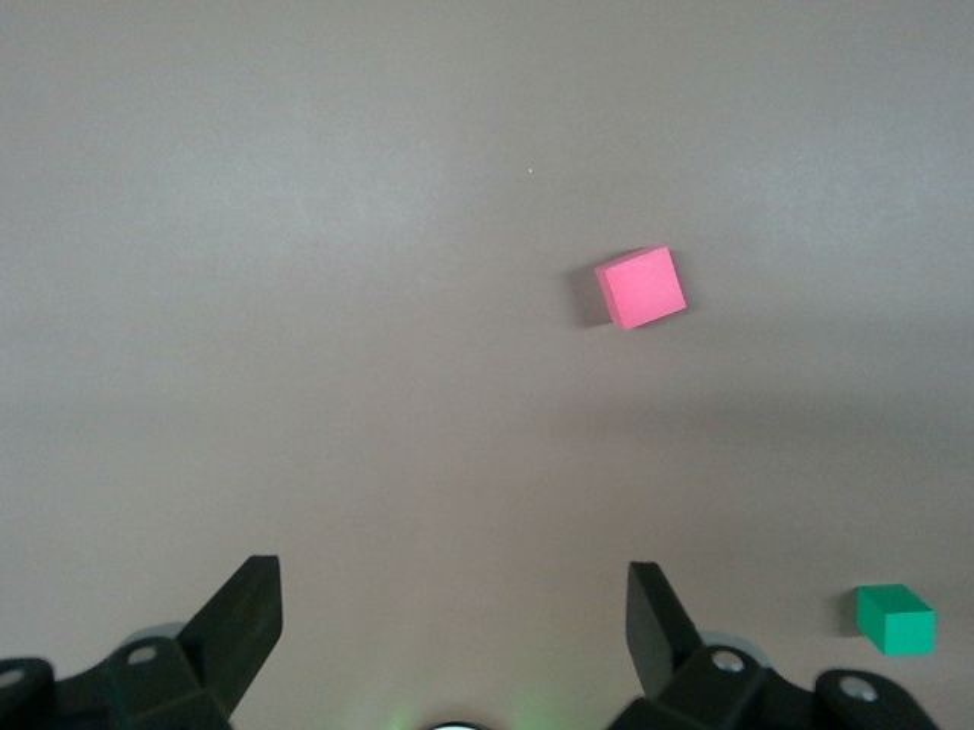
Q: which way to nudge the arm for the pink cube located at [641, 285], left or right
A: Horizontally, the pink cube located at [641, 285] is offset from the gripper to the right.
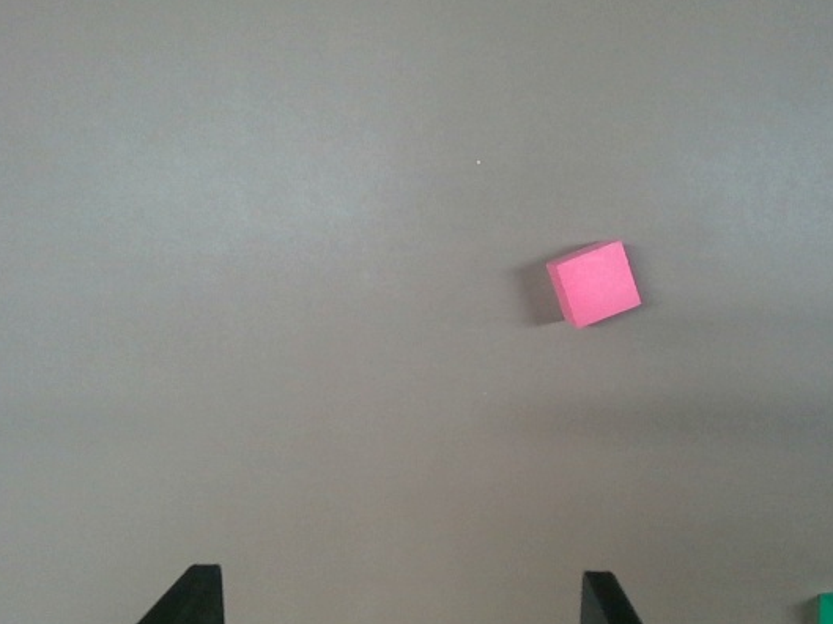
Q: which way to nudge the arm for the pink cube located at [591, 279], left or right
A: Horizontally, the pink cube located at [591, 279] is offset from the gripper to the right.
